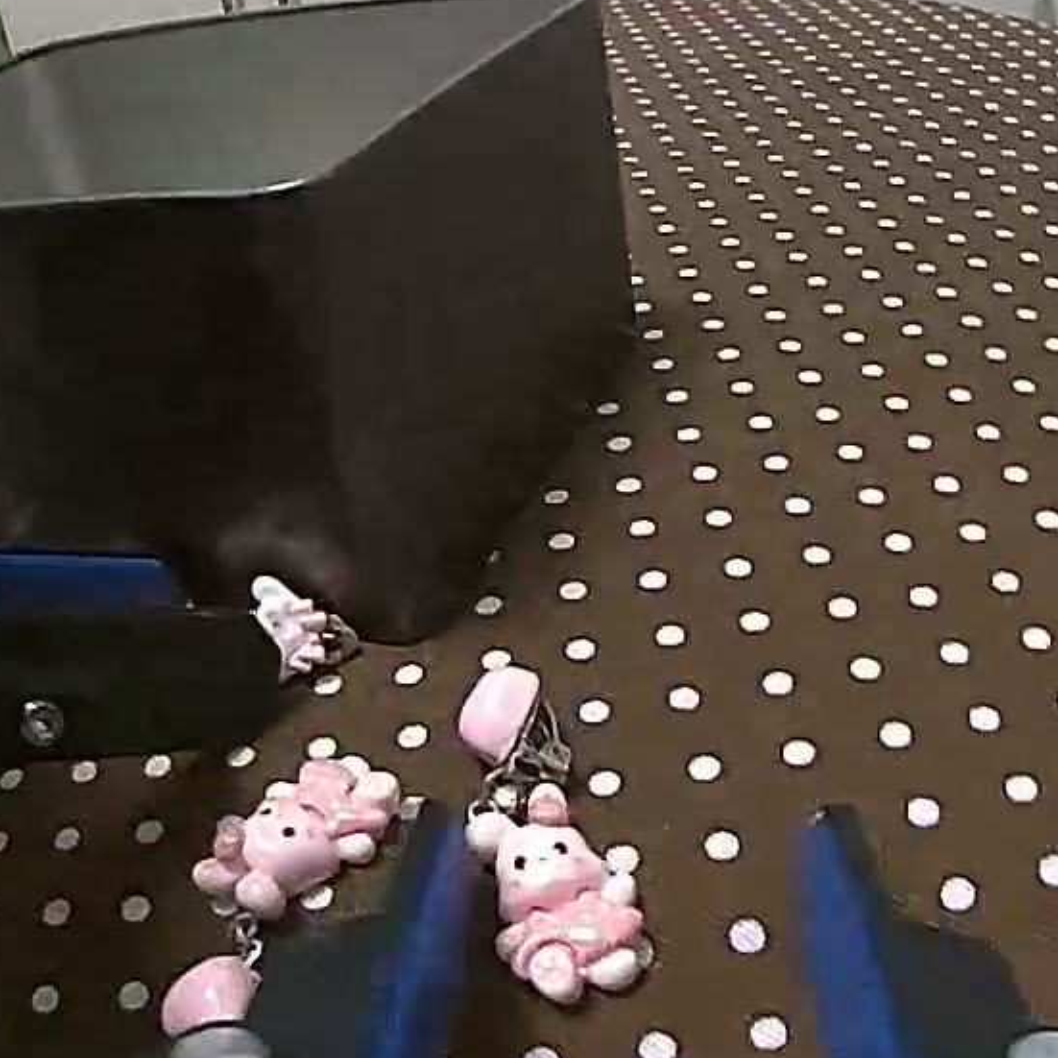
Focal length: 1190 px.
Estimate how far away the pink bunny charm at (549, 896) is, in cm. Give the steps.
Real size ~ 1.4 cm
Endpoints: (502, 909), (632, 874)
Apparent size = sqrt((632 - 502)**2 + (909 - 874)**2) = 135 px
Depth = focal length * real size / apparent size = 1190 * 1.4 / 135 = 12.3 cm
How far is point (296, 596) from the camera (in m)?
0.16
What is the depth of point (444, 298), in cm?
15.2
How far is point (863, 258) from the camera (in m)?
0.24
